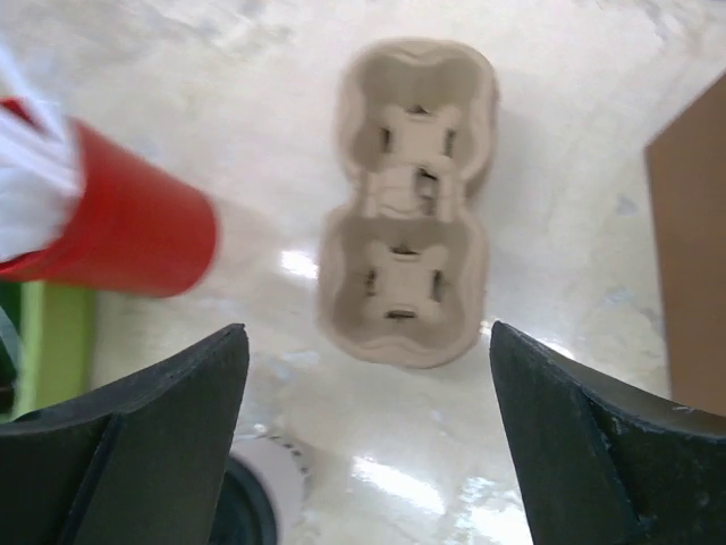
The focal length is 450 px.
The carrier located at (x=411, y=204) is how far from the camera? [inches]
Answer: It's roughly 10.8 inches from the lens.
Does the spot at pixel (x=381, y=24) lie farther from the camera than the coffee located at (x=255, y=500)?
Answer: Yep.
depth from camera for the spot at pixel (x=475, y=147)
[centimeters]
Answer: About 28.3 centimeters from the camera.
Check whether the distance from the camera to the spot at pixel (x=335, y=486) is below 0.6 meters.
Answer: Yep.
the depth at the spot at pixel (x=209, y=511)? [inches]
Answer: Roughly 4.5 inches from the viewpoint.
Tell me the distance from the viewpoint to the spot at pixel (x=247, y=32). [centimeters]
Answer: The depth is 40.7 centimeters.
